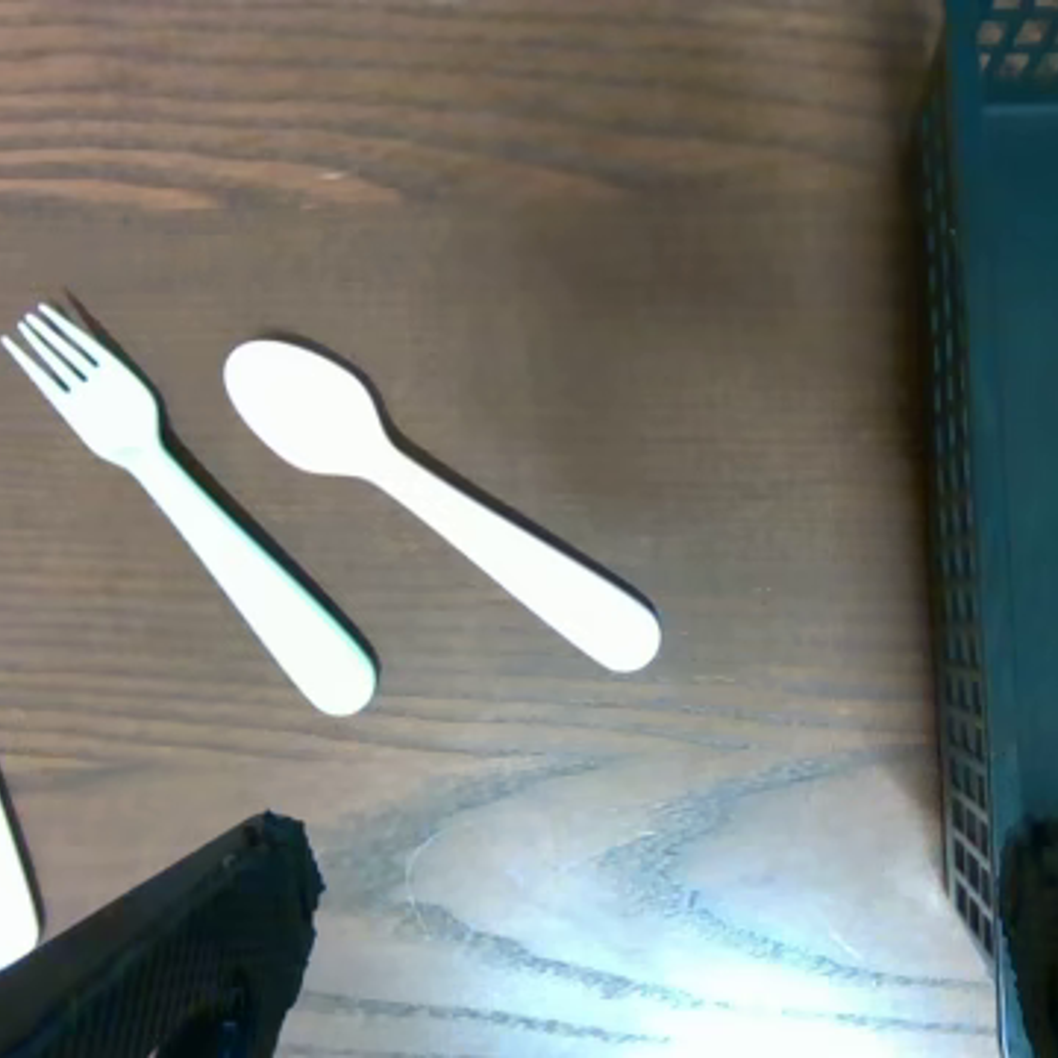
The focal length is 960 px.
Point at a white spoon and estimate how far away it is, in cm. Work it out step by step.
Position in the image: (304, 398)
Endpoints: (229, 357), (657, 642)
Span in pixels = √((657 - 229)² + (642 - 357)²) = 514 px
Real span ≈ 16.5 cm
Distance from the camera = focal length × real span / span in pixels = 960 × 16.5 / 514 = 30.8 cm
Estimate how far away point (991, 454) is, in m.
0.224
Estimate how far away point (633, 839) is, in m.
0.298
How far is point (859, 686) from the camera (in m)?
0.301
